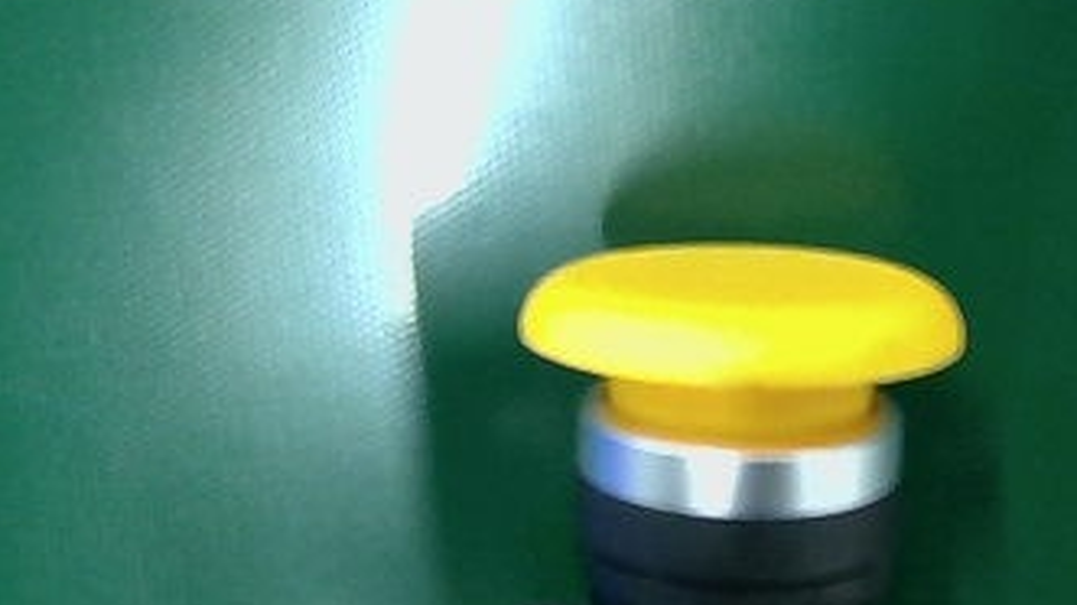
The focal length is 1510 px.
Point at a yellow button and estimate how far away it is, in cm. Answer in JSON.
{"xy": [723, 343], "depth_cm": 13.4}
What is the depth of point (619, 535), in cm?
13.7
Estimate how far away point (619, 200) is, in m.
0.16
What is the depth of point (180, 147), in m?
0.16
